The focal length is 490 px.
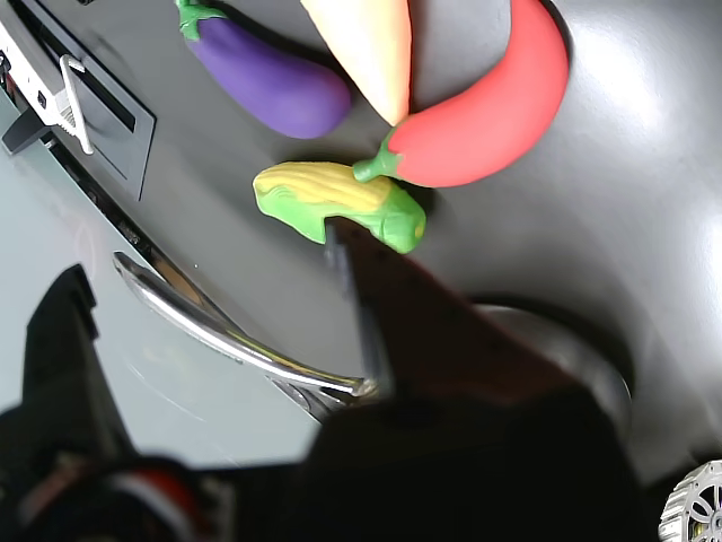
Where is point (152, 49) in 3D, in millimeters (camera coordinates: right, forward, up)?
(-152, 316, 174)

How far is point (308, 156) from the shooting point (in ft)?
1.01

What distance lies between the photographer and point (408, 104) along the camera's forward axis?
0.774ft

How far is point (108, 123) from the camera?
1.380 feet

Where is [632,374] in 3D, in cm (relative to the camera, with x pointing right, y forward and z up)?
(19.2, 27.8, -6.8)

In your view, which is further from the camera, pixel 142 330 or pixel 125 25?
pixel 142 330

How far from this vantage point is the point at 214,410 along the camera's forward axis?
20.99 inches

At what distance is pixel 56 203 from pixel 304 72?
44.1 centimetres

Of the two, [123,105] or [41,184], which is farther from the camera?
[41,184]

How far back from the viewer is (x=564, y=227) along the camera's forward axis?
0.786ft

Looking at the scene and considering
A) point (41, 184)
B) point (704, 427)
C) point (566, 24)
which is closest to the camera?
point (566, 24)

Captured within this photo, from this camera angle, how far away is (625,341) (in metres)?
0.26

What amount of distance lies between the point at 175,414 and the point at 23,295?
0.24 m

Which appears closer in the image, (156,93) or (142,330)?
(156,93)

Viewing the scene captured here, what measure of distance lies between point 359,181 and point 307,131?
0.133ft

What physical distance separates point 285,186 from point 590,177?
0.17m

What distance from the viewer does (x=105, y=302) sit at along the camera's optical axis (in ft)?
1.68

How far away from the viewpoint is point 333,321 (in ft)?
1.41

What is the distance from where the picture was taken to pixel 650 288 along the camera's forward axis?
0.23m

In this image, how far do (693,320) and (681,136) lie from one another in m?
0.12

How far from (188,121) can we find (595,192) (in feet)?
0.97

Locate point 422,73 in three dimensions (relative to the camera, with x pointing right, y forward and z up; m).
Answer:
(0.036, 0.225, 0.100)

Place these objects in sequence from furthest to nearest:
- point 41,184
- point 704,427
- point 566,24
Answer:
point 41,184 → point 704,427 → point 566,24
